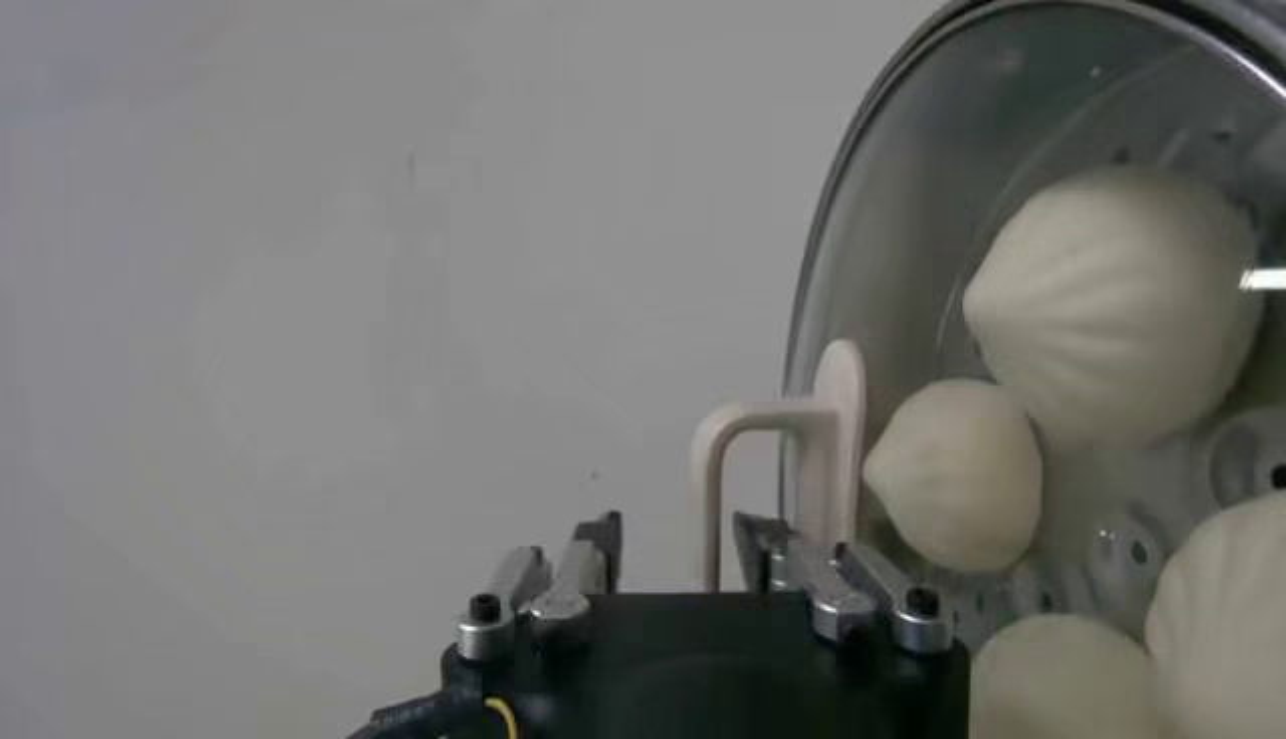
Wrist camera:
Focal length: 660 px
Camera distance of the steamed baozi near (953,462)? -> 241 mm
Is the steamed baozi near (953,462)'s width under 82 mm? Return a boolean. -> True
